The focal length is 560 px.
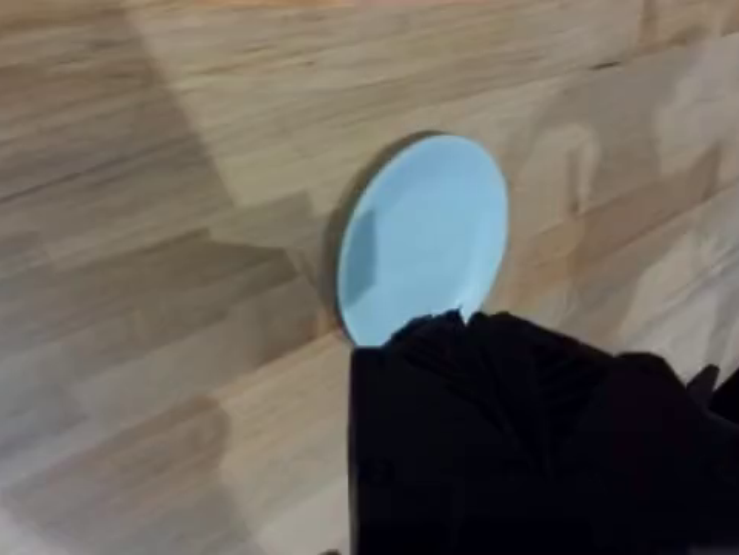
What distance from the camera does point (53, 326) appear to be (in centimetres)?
17.6

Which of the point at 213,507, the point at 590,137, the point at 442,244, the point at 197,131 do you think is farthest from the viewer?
the point at 590,137

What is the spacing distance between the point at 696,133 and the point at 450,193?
0.28 metres

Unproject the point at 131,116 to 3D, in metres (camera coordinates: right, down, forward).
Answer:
(-0.075, -0.051, 0.173)

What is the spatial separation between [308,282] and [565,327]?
0.24 meters

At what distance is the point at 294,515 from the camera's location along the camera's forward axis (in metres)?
0.28

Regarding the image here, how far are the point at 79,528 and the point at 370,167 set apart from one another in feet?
0.60

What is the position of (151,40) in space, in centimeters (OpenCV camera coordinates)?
(-6.8, -7.3, 17.1)

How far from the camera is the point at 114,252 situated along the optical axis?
182 millimetres

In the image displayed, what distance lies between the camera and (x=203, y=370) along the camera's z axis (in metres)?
0.22

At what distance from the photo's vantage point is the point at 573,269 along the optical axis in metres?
0.40

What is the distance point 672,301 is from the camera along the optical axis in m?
0.54

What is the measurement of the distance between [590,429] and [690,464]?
0.069 ft

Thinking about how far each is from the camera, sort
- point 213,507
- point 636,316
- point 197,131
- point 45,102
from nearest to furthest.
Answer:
point 45,102 → point 197,131 → point 213,507 → point 636,316

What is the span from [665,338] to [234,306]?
48.8cm

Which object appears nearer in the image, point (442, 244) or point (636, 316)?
point (442, 244)

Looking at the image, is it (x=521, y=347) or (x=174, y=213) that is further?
(x=174, y=213)

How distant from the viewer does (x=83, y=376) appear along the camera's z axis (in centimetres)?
18.8

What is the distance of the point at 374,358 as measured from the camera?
0.16 m

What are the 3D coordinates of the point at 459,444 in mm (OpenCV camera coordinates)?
(21, 39, 134)

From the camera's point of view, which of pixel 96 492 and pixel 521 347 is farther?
pixel 96 492

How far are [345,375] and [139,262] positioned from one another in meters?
0.12

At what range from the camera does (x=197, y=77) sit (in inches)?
7.23
